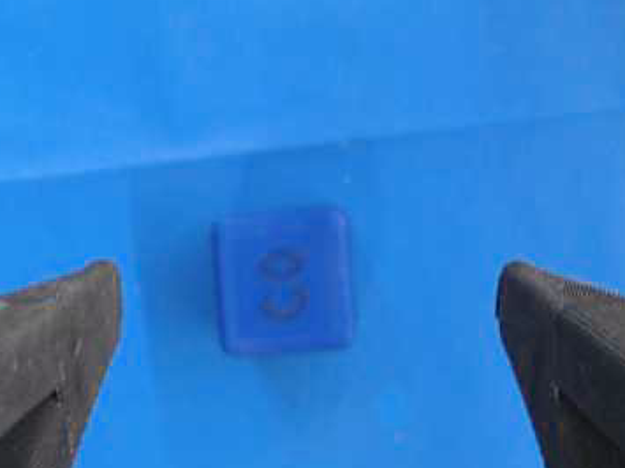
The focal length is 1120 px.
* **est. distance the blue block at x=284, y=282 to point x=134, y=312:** 7 cm
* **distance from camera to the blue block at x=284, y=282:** 33 cm
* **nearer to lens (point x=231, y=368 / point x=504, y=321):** Point x=504, y=321
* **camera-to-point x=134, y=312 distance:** 37 cm
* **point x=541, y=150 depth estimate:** 36 cm
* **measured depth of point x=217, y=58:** 37 cm
